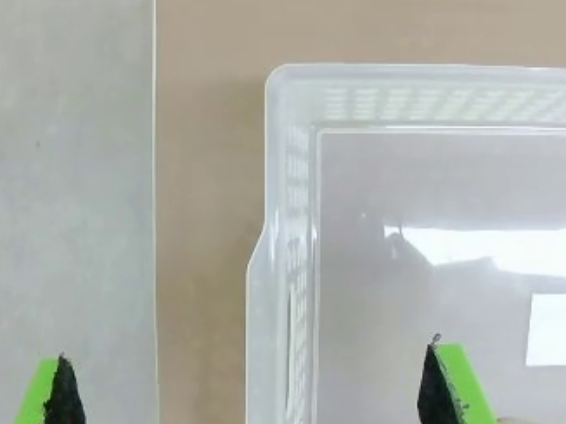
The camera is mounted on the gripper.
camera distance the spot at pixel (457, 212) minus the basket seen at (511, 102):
0.041 m
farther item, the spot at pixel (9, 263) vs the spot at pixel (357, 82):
the spot at pixel (9, 263)
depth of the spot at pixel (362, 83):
0.222 m
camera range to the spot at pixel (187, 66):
0.296 m
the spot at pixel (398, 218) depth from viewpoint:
0.289 m
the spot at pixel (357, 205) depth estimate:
0.291 m
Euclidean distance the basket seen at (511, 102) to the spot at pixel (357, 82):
0.071 m
